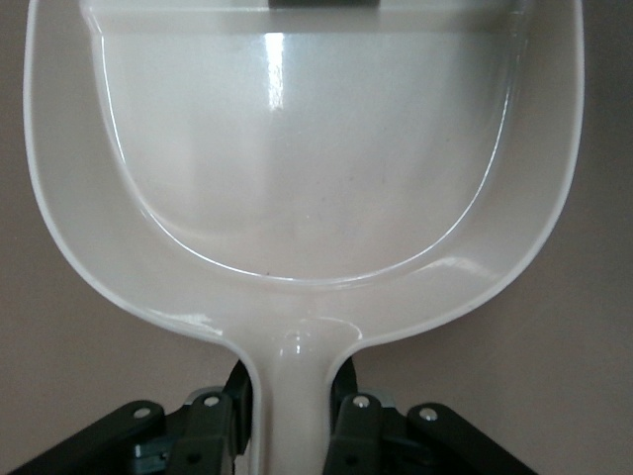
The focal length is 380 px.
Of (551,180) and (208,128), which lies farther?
(208,128)

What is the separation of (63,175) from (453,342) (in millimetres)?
201

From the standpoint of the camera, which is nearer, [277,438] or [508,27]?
[277,438]

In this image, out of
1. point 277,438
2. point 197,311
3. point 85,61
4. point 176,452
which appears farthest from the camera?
point 85,61

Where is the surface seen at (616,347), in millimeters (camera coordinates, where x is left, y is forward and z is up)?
(-153, 196, -55)

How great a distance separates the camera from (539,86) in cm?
18.6

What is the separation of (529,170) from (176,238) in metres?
0.178

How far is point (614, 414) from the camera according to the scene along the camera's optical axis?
0.197 metres

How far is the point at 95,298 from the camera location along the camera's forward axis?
0.201 m

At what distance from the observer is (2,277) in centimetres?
20.0

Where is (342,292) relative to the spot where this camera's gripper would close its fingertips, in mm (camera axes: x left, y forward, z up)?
(-21, 20, 38)

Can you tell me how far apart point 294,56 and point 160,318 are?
0.464 feet

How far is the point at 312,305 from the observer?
6.82 inches

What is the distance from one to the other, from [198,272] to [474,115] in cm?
16.0

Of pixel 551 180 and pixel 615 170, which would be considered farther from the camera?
pixel 615 170

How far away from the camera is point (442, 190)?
197 millimetres

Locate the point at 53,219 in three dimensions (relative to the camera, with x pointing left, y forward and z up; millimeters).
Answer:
(103, 147, 9)

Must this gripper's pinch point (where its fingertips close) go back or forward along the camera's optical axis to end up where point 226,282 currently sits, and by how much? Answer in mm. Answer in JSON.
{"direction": "forward", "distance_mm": 21}

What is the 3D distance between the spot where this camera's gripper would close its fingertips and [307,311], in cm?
3.2

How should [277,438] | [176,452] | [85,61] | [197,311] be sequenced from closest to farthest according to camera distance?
[176,452], [277,438], [197,311], [85,61]

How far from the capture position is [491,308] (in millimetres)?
198

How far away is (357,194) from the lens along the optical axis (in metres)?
0.198

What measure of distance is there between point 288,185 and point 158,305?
8.6cm

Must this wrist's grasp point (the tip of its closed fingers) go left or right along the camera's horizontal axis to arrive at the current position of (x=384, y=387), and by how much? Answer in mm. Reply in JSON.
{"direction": "right", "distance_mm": 44}

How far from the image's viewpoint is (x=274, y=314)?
0.166 meters

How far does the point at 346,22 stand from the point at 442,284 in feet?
0.455

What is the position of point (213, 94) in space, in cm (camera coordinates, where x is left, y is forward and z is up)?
(5.5, 19.7, 7.6)
